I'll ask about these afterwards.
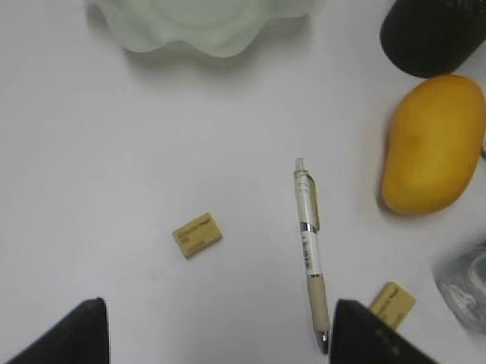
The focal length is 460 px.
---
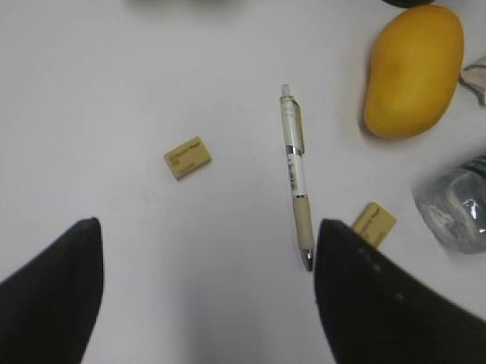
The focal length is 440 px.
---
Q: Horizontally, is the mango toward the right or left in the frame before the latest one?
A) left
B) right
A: B)
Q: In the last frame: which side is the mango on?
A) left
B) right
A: B)
